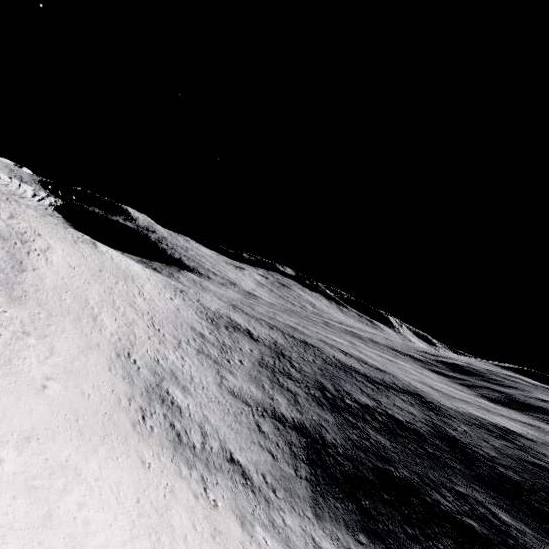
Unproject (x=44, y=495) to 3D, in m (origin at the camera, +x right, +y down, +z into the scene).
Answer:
(-10.05, 9.70, 12.95)

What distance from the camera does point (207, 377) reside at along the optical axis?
40.9m

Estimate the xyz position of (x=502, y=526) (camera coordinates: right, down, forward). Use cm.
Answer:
(2606, 2908, 3646)

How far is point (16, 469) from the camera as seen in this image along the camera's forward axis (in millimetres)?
13189

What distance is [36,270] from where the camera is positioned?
32.6 metres

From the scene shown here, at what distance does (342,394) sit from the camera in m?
58.9

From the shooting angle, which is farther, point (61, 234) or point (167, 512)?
point (61, 234)

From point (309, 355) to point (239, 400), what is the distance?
119 feet

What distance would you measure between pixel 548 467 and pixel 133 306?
73479mm

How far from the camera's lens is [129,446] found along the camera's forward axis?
22.2 meters

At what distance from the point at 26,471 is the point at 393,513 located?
115 feet

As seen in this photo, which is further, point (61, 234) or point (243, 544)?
point (61, 234)

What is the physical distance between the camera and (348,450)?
41743 mm

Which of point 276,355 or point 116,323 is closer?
point 116,323

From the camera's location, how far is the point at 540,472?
172ft

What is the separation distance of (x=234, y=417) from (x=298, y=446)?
8.89 m

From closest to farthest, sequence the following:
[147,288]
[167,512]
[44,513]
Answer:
[44,513] < [167,512] < [147,288]

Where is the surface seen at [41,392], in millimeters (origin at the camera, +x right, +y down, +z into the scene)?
(-15445, 7894, 20015)

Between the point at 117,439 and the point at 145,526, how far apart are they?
737 centimetres

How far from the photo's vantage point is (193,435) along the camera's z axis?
95.6 ft

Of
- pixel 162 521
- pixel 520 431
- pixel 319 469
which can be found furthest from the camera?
pixel 520 431

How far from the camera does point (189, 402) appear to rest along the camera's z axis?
33.3 meters

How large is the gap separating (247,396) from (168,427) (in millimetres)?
16227
